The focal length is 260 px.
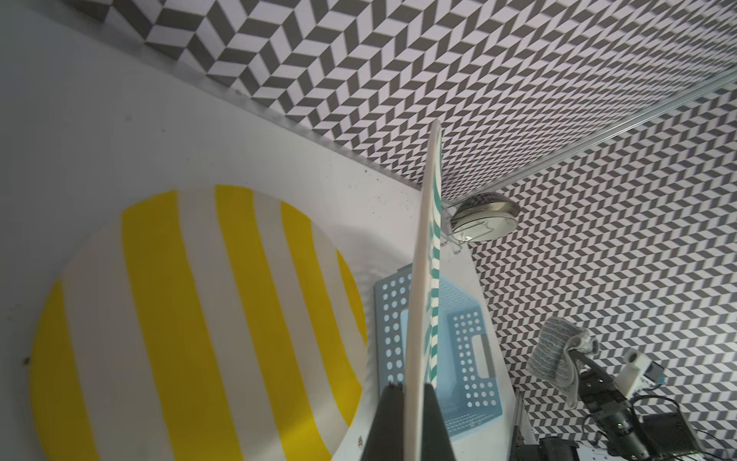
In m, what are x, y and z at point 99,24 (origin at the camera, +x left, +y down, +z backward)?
(0.233, -0.167, -0.212)

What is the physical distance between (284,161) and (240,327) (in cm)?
22.0

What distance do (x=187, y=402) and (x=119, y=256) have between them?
110mm

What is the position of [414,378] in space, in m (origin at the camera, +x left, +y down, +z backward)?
(-0.009, 0.037, -0.076)

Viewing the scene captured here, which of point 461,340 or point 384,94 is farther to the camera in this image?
point 461,340

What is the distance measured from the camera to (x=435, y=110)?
1.501 ft

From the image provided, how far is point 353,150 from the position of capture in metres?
0.487

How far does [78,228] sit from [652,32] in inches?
30.28

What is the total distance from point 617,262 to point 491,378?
57.3cm

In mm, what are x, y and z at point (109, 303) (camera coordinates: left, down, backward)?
(187, 38, -174)

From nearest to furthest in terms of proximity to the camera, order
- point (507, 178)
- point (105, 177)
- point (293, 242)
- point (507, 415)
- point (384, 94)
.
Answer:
1. point (105, 177)
2. point (293, 242)
3. point (384, 94)
4. point (507, 415)
5. point (507, 178)

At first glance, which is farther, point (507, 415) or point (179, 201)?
point (507, 415)

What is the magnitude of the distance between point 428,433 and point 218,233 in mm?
256

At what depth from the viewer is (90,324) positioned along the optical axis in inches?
6.47

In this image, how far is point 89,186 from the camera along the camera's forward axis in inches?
7.44

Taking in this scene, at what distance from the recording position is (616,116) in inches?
26.82

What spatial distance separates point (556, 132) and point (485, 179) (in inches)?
8.89

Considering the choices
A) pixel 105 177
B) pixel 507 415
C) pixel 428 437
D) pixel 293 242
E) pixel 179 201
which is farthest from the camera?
pixel 507 415

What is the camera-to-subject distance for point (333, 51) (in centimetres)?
29.4

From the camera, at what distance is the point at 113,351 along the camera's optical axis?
0.547 ft

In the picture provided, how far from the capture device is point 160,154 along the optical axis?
0.236 meters

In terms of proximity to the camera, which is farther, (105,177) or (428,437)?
(105,177)

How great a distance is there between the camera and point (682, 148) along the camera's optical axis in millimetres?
683
